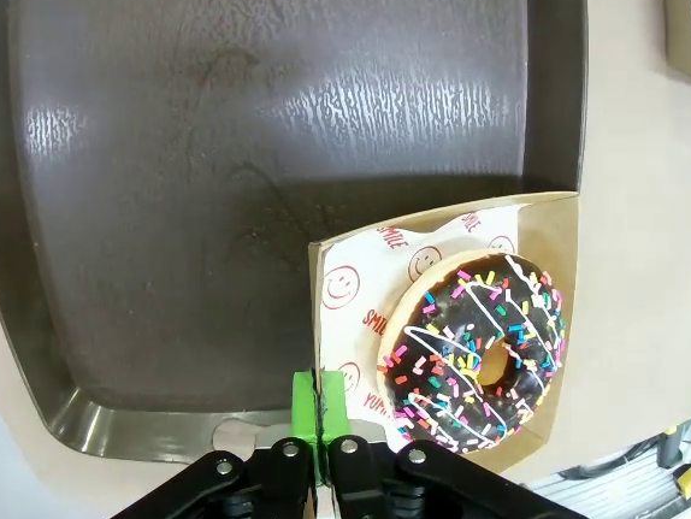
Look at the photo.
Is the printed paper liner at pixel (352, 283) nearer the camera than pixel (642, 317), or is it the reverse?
printed paper liner at pixel (352, 283)
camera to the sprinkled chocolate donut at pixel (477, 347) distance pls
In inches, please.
6.7
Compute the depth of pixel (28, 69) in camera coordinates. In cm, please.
15.2
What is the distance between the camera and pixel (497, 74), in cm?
18.2
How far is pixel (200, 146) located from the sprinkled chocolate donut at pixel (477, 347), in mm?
145
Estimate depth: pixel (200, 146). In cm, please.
17.9
